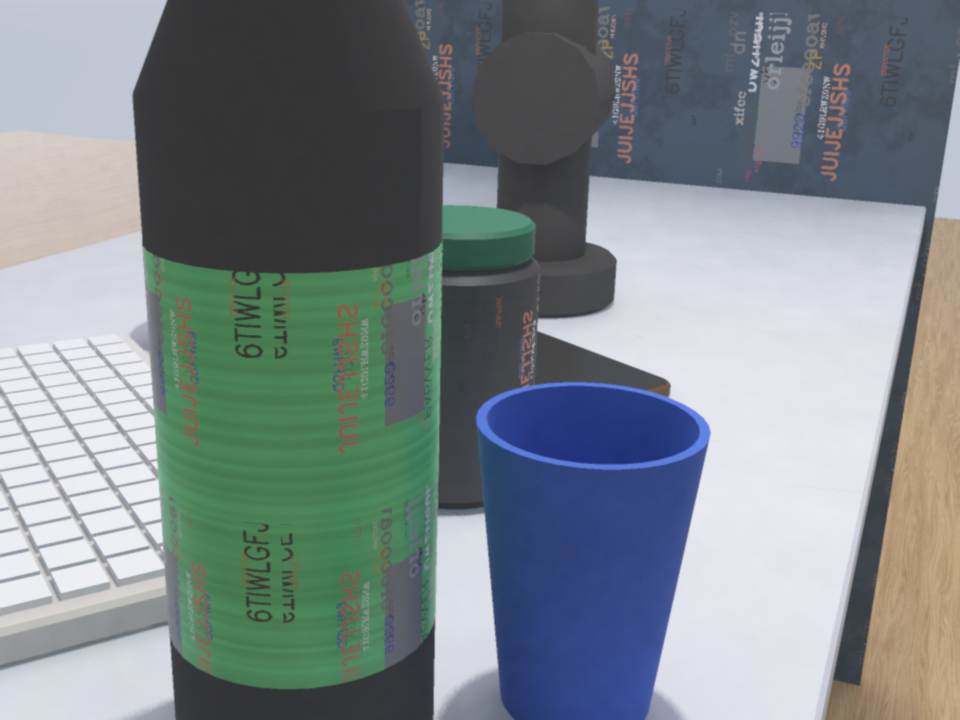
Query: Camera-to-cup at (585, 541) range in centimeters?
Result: 30.2 cm
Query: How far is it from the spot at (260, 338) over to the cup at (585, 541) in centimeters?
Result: 10.6 cm
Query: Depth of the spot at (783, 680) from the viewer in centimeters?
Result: 36.5 cm
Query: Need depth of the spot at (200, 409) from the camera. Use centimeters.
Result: 26.7 cm
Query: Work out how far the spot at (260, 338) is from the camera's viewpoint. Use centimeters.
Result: 25.7 cm
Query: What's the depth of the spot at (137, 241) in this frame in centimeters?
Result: 94.8 cm
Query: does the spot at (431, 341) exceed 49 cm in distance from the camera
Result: no
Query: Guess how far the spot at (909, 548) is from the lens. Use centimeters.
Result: 176.4 cm
